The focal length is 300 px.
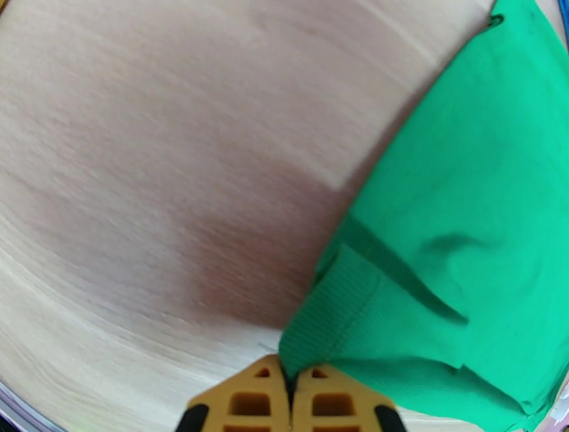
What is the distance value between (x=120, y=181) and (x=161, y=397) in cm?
9.4

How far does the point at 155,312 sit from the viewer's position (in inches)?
4.05

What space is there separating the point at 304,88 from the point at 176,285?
8.8 cm

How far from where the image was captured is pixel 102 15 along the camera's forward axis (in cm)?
8.1

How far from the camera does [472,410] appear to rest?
0.522ft

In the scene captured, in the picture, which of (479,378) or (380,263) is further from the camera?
(479,378)

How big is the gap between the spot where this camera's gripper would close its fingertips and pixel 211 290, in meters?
0.042

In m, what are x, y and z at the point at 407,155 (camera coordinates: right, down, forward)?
(0.052, -0.029, 0.120)

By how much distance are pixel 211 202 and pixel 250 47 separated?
61 millimetres

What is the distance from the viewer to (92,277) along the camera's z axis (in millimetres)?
95

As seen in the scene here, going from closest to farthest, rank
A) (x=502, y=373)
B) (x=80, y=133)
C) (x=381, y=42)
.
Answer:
(x=80, y=133), (x=381, y=42), (x=502, y=373)

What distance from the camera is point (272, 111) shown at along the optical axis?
0.342 ft

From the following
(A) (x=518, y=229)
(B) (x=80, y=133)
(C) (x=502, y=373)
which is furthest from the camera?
(C) (x=502, y=373)

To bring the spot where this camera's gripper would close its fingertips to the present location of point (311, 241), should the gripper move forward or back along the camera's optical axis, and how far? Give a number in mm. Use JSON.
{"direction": "forward", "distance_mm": 24}

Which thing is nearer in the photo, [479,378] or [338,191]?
[338,191]

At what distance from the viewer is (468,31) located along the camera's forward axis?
4.83 inches

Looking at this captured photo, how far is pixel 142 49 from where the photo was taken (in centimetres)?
8.9

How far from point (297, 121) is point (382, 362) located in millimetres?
115

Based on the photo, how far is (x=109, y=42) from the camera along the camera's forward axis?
8.5cm

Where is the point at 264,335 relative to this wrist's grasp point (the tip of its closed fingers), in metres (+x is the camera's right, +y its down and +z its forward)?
(-0.012, -0.003, 0.024)

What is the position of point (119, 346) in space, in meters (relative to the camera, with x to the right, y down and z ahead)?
(-0.070, 0.052, 0.100)

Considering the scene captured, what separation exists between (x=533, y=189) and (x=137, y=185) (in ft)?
0.727

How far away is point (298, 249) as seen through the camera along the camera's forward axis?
113 millimetres

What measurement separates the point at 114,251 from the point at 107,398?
7.6 cm

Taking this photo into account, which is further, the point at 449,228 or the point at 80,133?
the point at 449,228

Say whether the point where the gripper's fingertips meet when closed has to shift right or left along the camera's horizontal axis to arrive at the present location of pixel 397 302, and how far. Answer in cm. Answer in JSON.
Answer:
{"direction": "right", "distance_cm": 4.7}

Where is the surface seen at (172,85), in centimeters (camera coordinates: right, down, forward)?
(-4.2, -5.0, 9.4)
